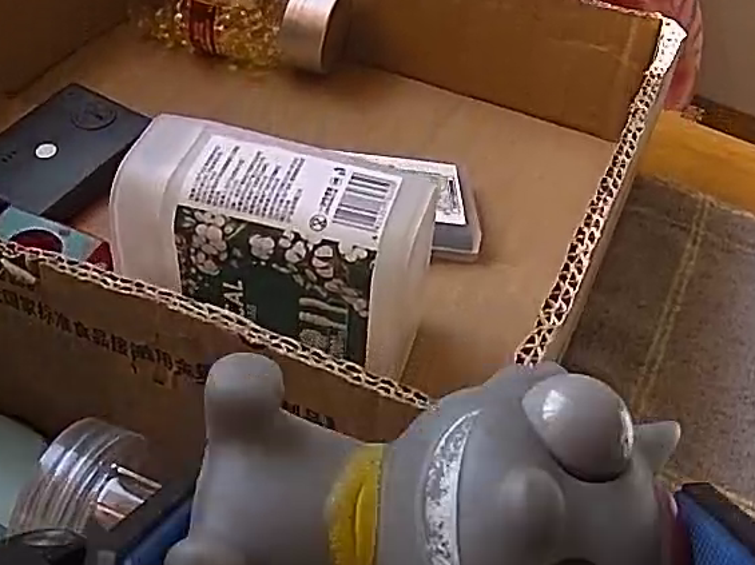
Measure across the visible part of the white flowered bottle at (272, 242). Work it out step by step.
Physical span ≈ 8.6 cm
Endpoints: (111, 200), (423, 281)
Span in pixels = √((423 - 111)² + (281 - 200)²) = 322 px
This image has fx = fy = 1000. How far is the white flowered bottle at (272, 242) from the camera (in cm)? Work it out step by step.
Depth = focal length · physical span / span in pixels = 1000 · 8.6 / 322 = 26.7 cm
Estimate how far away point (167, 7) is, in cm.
41.1
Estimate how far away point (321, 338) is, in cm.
26.1
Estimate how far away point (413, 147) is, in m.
0.399
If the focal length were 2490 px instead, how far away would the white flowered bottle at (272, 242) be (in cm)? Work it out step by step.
Depth = focal length · physical span / span in pixels = 2490 · 8.6 / 322 = 66.5 cm
